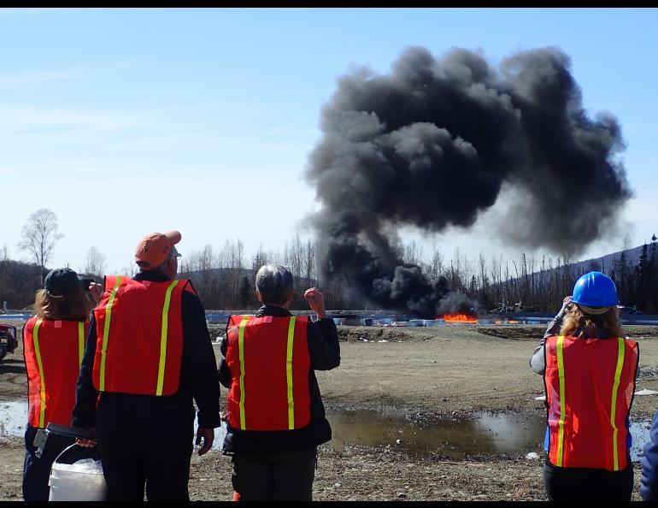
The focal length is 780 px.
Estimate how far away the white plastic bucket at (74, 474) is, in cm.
380.3
